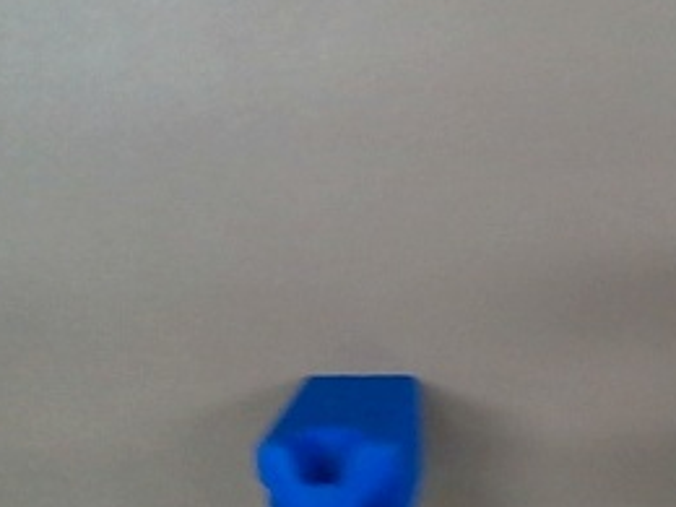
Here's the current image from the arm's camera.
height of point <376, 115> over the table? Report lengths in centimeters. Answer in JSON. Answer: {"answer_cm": 0.0}
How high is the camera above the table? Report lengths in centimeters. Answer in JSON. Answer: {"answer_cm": 38.3}
